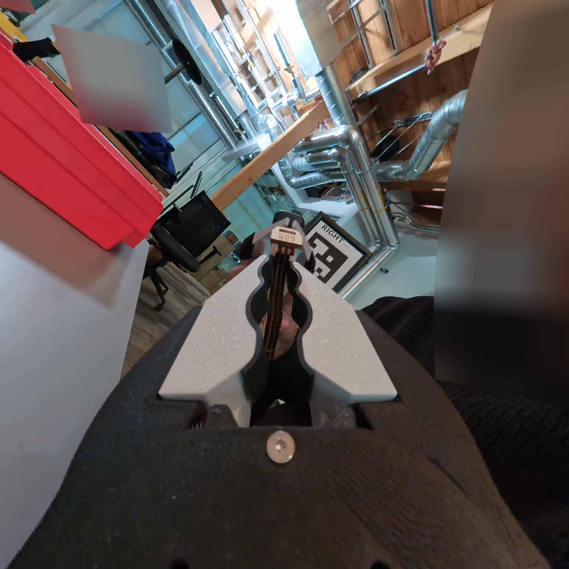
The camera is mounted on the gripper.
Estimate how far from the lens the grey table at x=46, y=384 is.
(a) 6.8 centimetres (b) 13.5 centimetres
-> b
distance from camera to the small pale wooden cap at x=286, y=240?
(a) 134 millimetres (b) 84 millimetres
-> a
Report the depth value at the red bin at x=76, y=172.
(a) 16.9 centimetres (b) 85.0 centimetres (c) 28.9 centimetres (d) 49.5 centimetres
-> c
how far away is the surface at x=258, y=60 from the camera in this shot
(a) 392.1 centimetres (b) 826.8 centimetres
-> a
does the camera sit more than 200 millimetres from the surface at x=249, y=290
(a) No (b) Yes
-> a
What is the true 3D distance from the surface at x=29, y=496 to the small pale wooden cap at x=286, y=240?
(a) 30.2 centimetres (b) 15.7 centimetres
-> b
